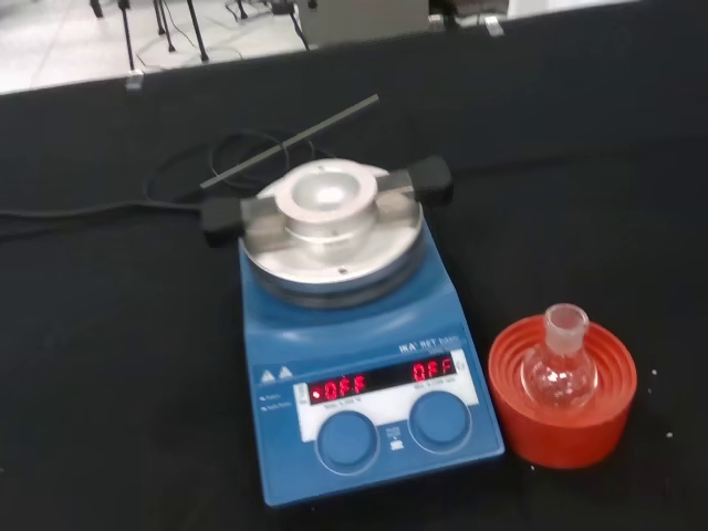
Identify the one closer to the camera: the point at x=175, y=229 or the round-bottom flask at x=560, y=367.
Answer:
the round-bottom flask at x=560, y=367
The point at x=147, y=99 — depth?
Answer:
approximately 88.7 cm
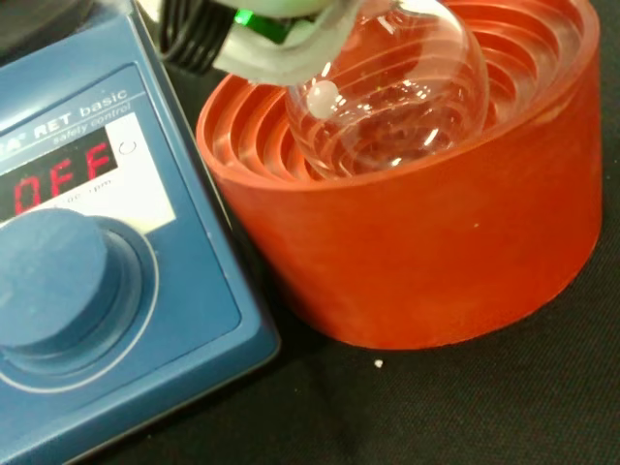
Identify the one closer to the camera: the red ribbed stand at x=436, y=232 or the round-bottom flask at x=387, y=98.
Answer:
the red ribbed stand
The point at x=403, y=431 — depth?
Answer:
approximately 12.1 cm
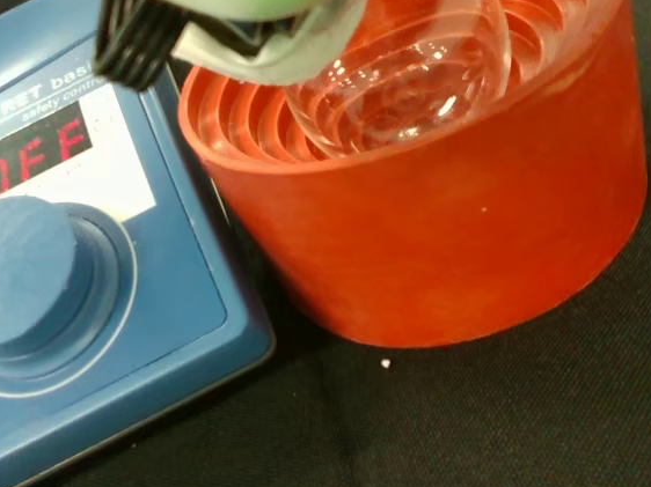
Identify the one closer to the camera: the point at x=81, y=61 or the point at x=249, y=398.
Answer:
the point at x=249, y=398
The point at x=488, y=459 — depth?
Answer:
approximately 12.2 cm
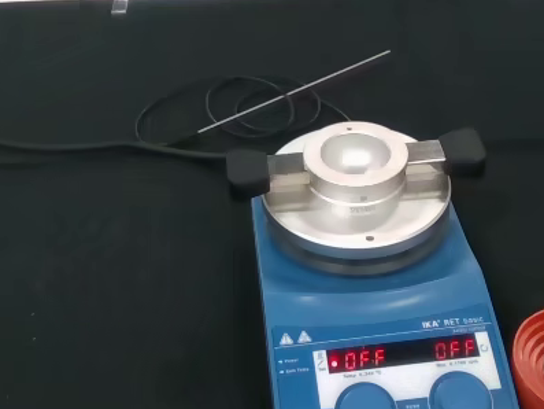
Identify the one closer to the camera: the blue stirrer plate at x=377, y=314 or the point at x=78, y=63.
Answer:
the blue stirrer plate at x=377, y=314
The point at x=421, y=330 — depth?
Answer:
approximately 56.7 cm
